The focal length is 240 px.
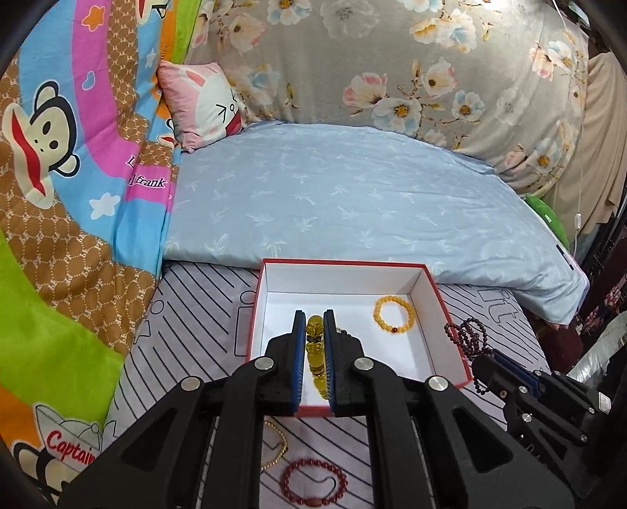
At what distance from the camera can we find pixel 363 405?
61 millimetres

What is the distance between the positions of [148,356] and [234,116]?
2.902ft

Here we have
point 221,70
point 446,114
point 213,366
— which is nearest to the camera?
point 213,366

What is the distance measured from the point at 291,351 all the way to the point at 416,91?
3.564 feet

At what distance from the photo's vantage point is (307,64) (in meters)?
0.733

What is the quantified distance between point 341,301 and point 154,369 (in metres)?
0.274

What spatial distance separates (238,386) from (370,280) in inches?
11.54

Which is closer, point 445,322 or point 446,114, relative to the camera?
point 445,322

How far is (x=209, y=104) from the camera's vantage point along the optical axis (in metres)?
0.644

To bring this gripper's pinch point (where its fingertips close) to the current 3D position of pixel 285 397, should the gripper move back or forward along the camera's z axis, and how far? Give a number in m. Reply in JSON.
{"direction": "back", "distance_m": 0.068}

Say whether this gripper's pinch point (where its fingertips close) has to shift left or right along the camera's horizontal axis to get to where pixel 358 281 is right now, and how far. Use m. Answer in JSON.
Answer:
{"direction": "right", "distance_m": 0.064}

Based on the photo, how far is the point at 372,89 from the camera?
80.0 centimetres

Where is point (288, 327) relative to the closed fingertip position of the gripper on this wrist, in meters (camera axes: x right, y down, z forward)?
(-0.032, 0.059, 0.170)

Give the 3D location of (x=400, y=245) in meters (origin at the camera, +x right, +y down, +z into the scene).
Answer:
(0.151, -0.016, 0.401)

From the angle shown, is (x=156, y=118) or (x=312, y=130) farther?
(x=312, y=130)

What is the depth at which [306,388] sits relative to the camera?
7.25 inches

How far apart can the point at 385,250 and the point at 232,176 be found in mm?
388

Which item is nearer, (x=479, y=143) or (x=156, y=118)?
(x=156, y=118)

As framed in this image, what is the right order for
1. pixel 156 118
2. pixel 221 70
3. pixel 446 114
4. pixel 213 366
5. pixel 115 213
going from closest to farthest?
pixel 213 366 < pixel 115 213 < pixel 156 118 < pixel 221 70 < pixel 446 114

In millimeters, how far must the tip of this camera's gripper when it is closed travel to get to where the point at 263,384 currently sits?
65

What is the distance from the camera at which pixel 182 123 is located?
0.609 meters

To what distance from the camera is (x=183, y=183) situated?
49.6 centimetres

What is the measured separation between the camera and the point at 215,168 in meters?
0.559

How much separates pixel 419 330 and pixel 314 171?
45.5cm

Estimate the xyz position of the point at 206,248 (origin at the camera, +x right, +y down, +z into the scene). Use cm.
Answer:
(-16.5, -0.9, 34.6)

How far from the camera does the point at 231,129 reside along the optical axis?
79.9cm

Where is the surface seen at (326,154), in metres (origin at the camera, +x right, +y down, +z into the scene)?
(0.040, -0.312, 0.711)
